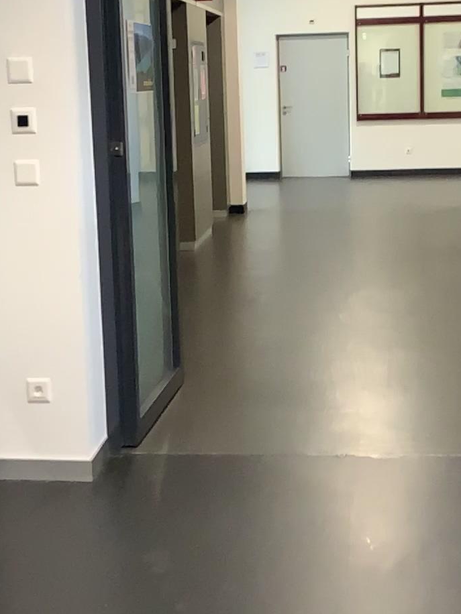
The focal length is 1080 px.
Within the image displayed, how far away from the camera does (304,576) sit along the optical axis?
3.22 metres

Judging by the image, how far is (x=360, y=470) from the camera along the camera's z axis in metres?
4.00

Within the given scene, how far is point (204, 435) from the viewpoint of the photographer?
4.43 meters

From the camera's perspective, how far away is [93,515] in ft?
12.1

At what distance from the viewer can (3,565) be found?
11.0 ft

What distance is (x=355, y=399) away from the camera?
4.77 metres

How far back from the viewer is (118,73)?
3961 mm

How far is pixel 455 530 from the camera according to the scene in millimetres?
3470

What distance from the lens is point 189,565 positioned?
10.9 ft
